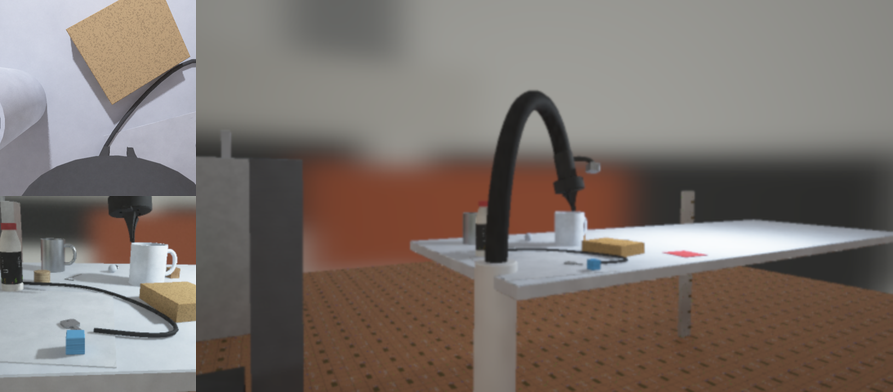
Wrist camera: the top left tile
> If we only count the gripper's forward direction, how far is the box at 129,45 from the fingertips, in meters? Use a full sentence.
The approach depth from the fingertips to the box at 129,45 is about 0.098 m.
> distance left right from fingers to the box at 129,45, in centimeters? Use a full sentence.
The TCP must translate sideways to align with the box at 129,45, by 1.2 cm right.
